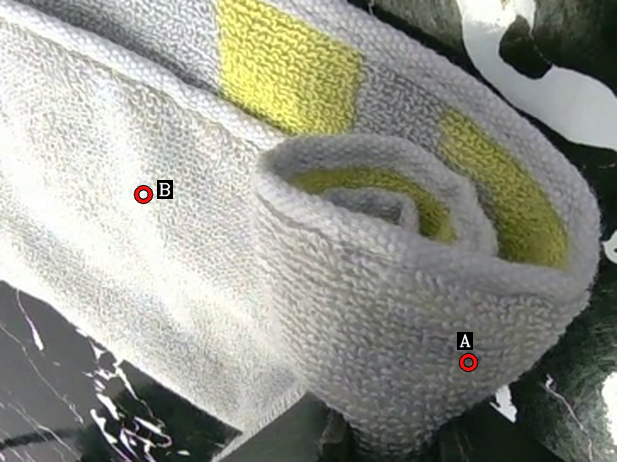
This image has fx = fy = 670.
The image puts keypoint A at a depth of 9.9 cm.
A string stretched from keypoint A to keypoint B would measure 9.8 cm.
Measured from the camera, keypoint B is 16.8 cm away.
